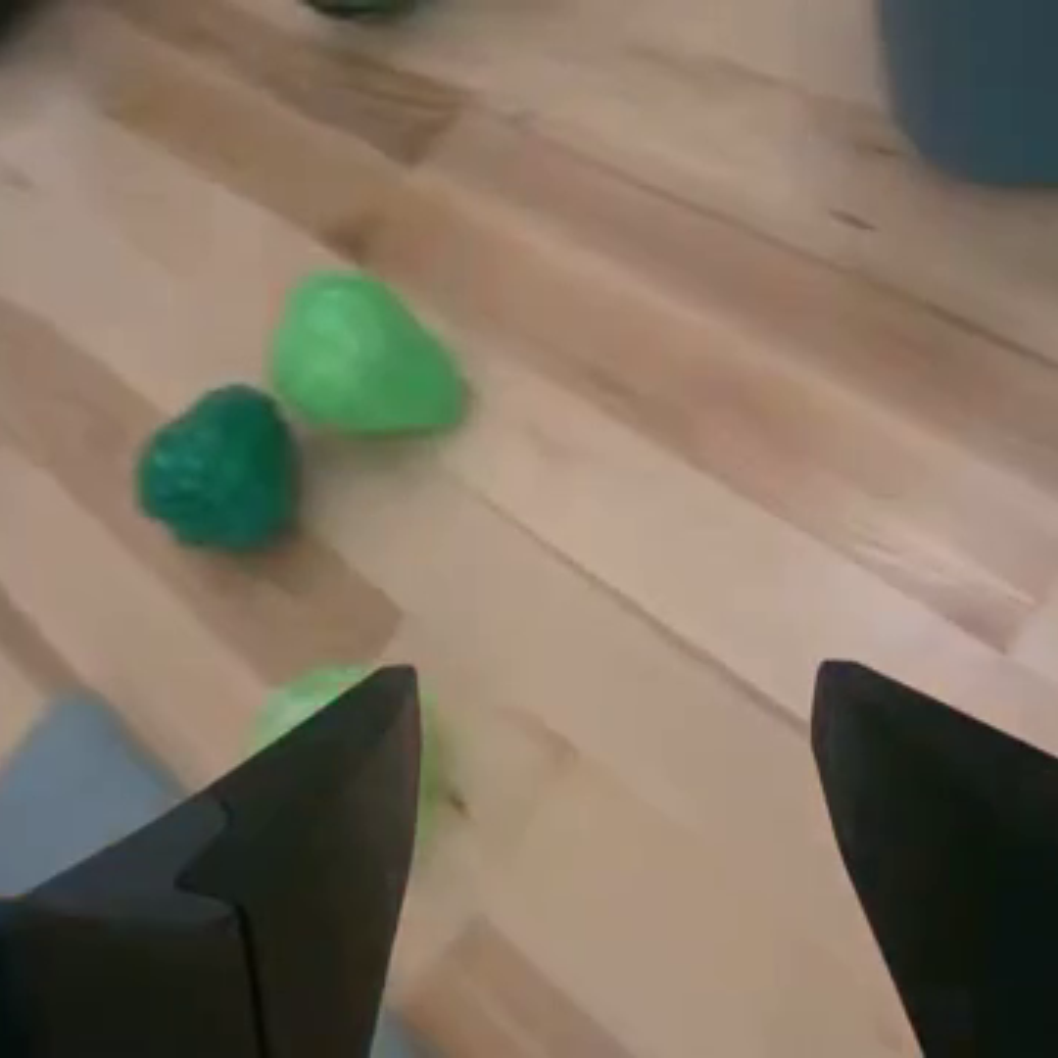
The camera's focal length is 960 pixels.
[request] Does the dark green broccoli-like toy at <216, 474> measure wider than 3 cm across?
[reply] Yes
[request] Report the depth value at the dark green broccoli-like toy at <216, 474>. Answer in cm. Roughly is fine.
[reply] 30
